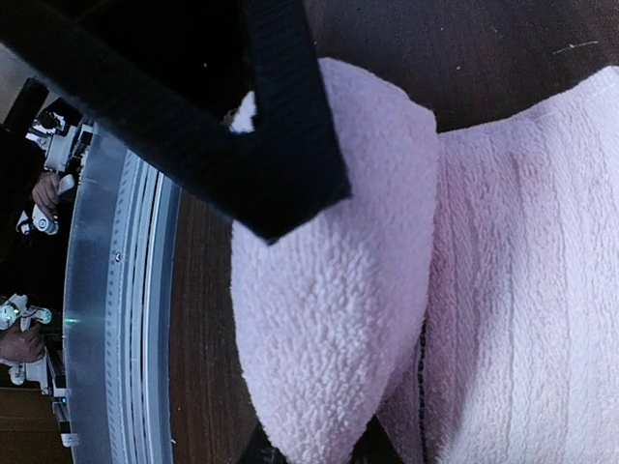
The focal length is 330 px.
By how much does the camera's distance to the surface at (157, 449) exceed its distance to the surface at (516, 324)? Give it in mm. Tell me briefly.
In this image, the surface at (157, 449) is behind the surface at (516, 324) by roughly 126 mm.
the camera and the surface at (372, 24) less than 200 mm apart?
yes
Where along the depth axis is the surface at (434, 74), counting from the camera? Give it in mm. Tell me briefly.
The depth of the surface at (434, 74) is 105 mm.
